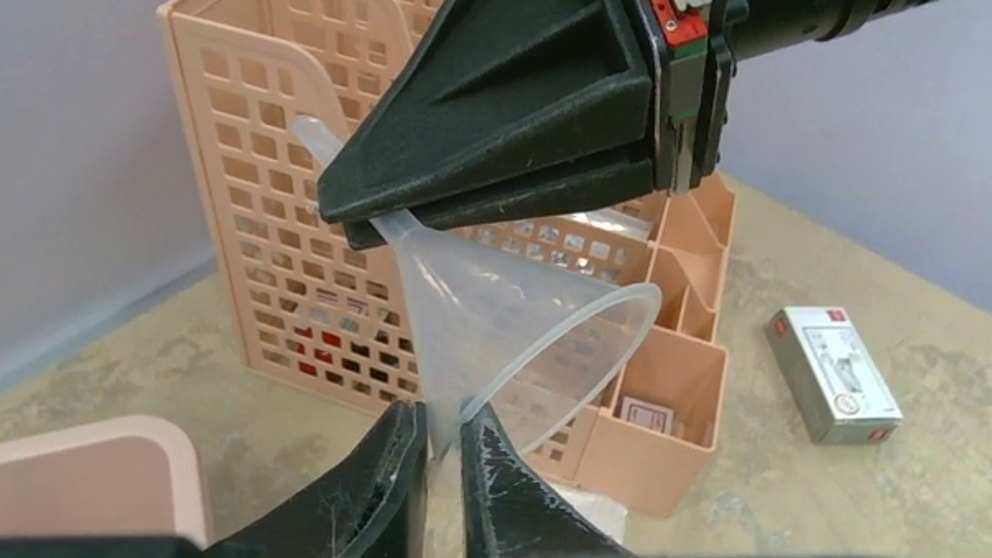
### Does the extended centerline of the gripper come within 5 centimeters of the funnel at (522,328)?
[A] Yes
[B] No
[A]

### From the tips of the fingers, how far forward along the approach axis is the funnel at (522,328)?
0.9 centimeters

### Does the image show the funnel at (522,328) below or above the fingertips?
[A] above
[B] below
[A]

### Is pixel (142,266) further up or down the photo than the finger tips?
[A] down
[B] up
[B]

